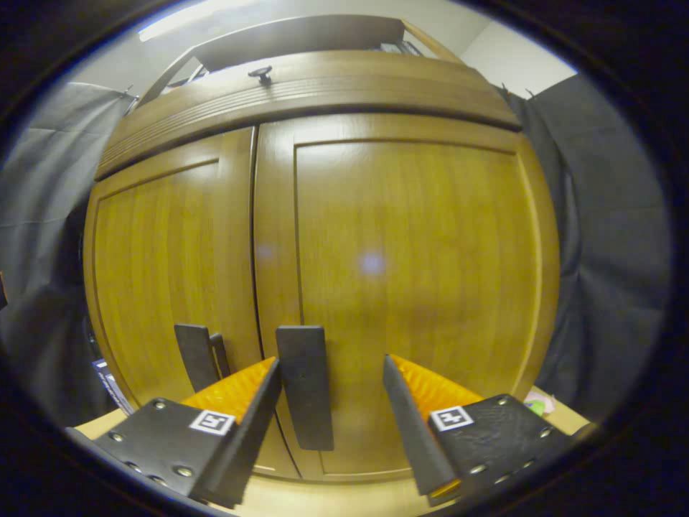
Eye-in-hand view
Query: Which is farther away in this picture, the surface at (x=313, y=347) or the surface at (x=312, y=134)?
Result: The surface at (x=312, y=134).
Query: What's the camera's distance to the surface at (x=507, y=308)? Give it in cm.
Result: About 15.5 cm.
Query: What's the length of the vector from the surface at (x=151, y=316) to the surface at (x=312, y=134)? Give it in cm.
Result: About 23.4 cm.
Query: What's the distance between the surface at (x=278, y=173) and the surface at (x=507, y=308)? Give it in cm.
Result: About 22.1 cm.
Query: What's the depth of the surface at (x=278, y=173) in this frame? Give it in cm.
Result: About 15.7 cm.
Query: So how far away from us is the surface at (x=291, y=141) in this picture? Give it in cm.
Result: About 15.7 cm.
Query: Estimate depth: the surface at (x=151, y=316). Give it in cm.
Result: About 15.5 cm.
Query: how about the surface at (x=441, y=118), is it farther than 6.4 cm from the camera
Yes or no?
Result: Yes.
